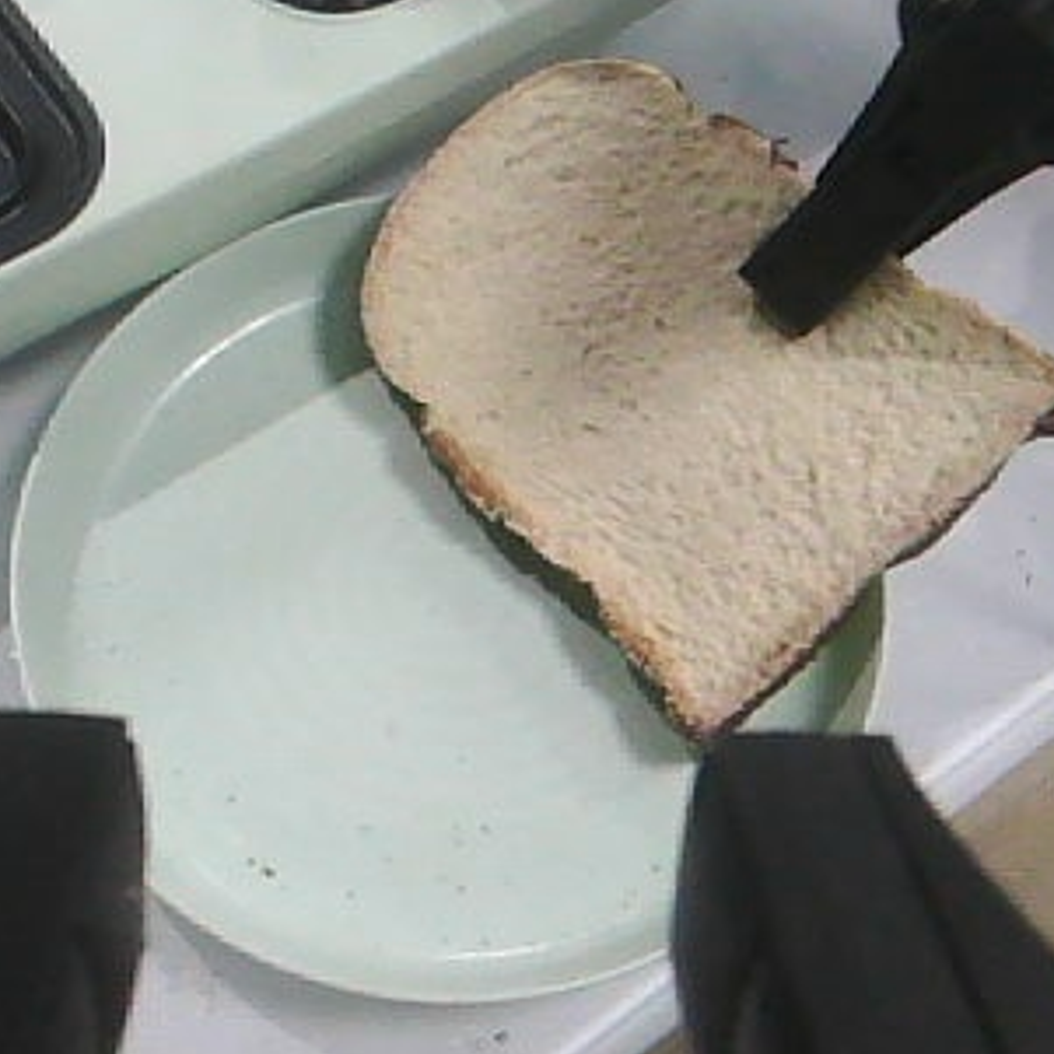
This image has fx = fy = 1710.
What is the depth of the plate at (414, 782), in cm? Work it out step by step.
True size ≈ 16.6 cm
Edges: (130, 318), (512, 995)
Size in pixels = √((512 − 130)² + (995 − 318)²) = 777 px
Distance = focal length × true size ÷ size in pixels = 1710 × 16.6 ÷ 777 = 36.5 cm
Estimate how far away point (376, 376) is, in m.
0.40
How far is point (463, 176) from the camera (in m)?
0.38
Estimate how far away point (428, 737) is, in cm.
35.9
